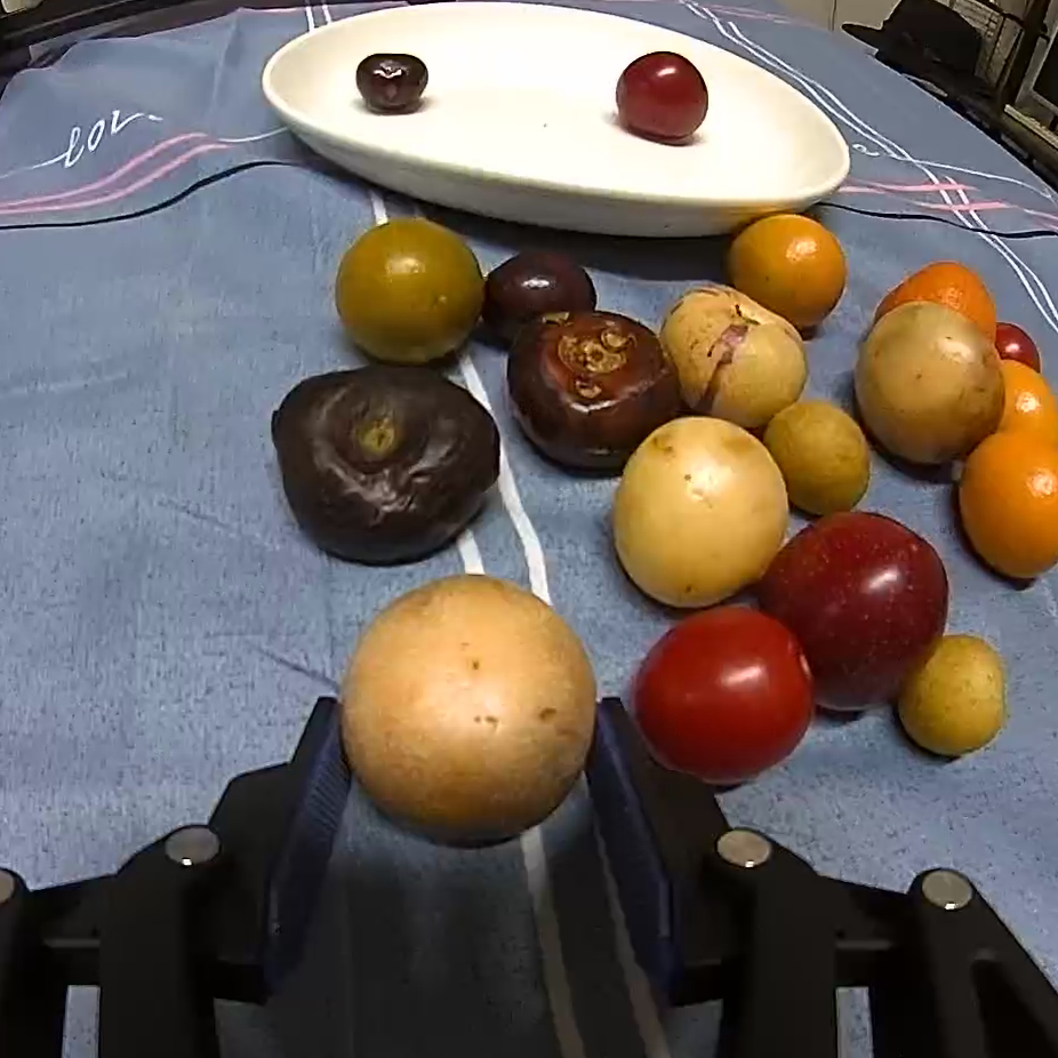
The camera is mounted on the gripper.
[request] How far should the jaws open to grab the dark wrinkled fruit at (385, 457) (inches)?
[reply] 1.8 inches
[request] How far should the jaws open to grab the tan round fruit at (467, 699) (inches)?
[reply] 1.6 inches
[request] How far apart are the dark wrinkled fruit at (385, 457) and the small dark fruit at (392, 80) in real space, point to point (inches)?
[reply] 8.5 inches
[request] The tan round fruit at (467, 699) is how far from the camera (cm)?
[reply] 9.9 centimetres
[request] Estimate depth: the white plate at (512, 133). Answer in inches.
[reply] 10.4 inches
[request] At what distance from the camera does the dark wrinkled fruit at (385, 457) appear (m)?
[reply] 0.138 metres
